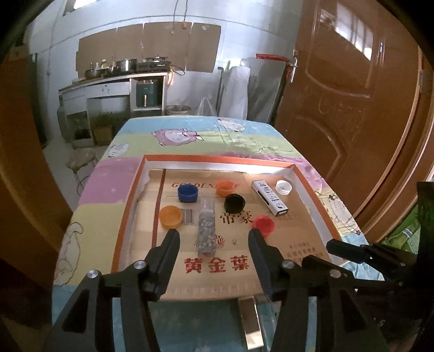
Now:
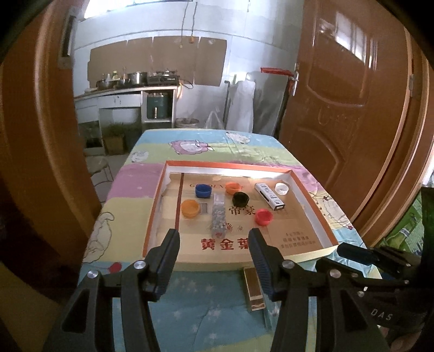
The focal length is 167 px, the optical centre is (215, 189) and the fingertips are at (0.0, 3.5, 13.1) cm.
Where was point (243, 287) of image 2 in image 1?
[237, 320]
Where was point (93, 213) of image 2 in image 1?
[61, 224]
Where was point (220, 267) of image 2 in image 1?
[209, 294]
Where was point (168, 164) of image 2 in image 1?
[147, 159]
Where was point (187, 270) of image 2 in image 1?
[168, 299]
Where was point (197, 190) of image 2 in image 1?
[180, 193]
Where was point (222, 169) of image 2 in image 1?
[212, 163]
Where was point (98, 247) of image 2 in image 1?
[67, 268]
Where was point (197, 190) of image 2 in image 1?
[179, 193]
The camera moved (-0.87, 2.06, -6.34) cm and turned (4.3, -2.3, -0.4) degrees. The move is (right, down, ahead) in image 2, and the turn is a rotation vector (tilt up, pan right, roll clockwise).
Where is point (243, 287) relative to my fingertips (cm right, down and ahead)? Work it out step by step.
Match in image 1: (237, 320)
Lens distortion: too large to triangulate
Depth ≈ 18.7 cm
Right of the camera ≈ 3.7 cm
Down from the camera ≈ 12.8 cm
Offset = (right, down, depth) − fingertips = (3.7, 12.8, 18.7) − (0.0, 3.5, 13.1) = (3.7, 9.3, 5.6) cm
Is that point where the fingertips would close? no
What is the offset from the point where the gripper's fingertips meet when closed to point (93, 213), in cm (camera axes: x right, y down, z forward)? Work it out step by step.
Match in image 1: (61, 224)
Lens distortion: too large to triangulate
Depth ≈ 23.1 cm
Right of the camera ≈ -21.0 cm
Down from the camera ≈ 4.1 cm
Offset = (right, down, depth) − fingertips = (-21.0, 4.1, 23.1) − (0.0, 3.5, 13.1) = (-21.0, 0.6, 10.0) cm
Is that point where the fingertips would close? no
